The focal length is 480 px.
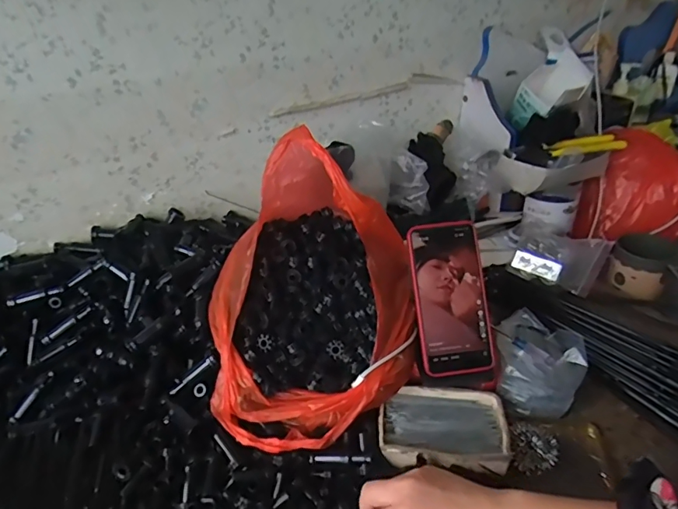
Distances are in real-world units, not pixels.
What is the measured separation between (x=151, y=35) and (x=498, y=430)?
62.4cm

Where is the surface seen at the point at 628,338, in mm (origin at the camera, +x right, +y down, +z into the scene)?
(340, 98, 564)

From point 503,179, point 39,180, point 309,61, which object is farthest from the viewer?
point 503,179

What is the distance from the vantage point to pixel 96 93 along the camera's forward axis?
24.18 inches

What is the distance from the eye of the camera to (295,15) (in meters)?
0.69

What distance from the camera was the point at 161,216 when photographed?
2.389 feet

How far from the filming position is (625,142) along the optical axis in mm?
847

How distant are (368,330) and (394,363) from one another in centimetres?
4.3

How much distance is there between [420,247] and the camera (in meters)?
0.53

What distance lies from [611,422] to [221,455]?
418mm

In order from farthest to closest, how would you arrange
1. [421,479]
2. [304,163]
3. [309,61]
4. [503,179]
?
[503,179], [309,61], [304,163], [421,479]

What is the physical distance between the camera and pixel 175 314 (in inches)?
21.35

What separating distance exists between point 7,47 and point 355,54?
46.2 centimetres

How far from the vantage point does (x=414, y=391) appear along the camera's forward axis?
21.19 inches

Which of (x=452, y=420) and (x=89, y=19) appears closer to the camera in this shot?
(x=452, y=420)

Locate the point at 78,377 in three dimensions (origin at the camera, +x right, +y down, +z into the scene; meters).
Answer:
(-0.296, 0.140, 0.545)

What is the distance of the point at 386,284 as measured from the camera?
0.53m

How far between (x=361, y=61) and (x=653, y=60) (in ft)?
2.44

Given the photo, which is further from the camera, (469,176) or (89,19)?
(469,176)

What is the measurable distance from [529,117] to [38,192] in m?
0.81

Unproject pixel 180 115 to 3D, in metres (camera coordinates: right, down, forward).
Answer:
(-0.223, -0.196, 0.678)

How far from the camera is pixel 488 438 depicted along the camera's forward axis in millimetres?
491

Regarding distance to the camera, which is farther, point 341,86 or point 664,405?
point 341,86
